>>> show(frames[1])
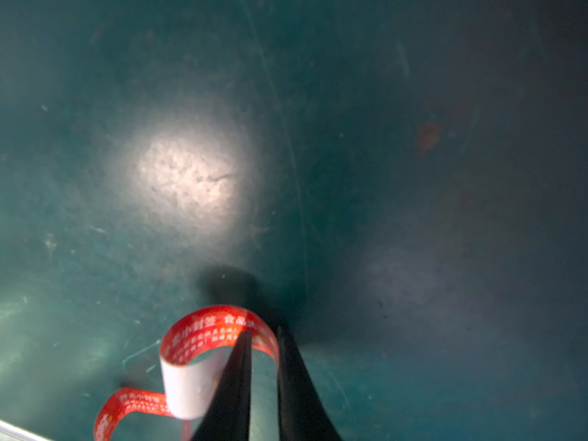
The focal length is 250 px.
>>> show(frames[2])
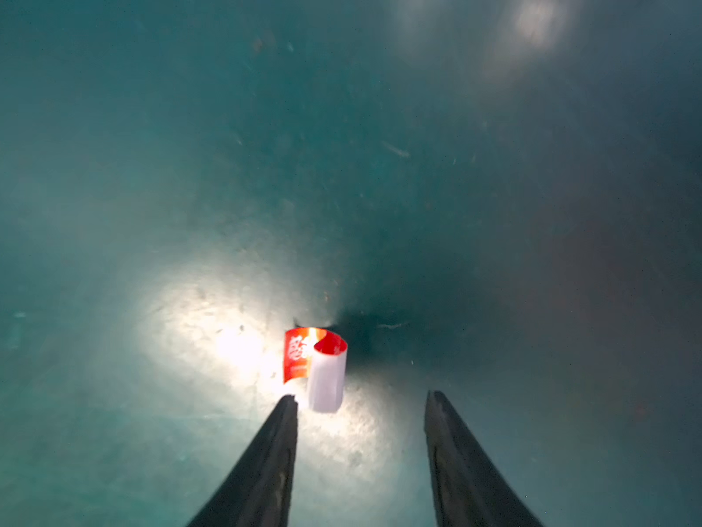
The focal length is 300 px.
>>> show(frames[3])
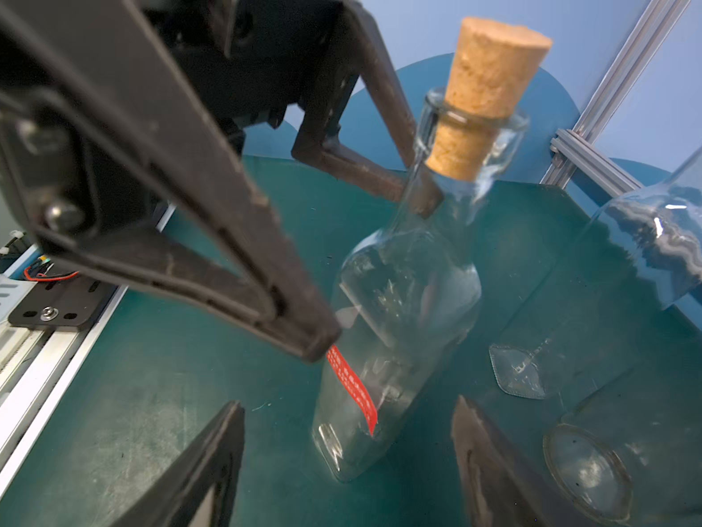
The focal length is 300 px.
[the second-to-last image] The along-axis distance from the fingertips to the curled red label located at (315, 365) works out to 2.0 cm.
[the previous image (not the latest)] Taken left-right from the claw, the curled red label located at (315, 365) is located 1.6 cm to the left.
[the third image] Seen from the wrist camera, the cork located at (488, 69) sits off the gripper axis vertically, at 9.2 cm up.
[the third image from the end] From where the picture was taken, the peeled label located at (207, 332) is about 8.4 cm away.
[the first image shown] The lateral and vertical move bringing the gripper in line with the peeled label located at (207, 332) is 1.8 cm to the left and 1.5 cm up.
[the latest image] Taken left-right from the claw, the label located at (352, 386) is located 0.4 cm to the right.
